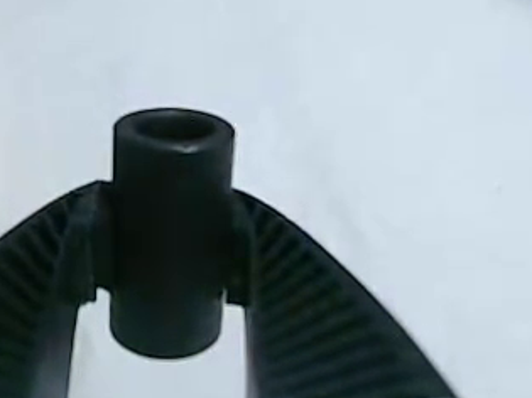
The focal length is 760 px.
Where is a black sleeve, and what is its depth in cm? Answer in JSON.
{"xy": [171, 250], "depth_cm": 12.8}
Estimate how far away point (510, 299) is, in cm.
22.3
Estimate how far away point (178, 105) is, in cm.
29.1
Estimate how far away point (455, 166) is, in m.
0.254
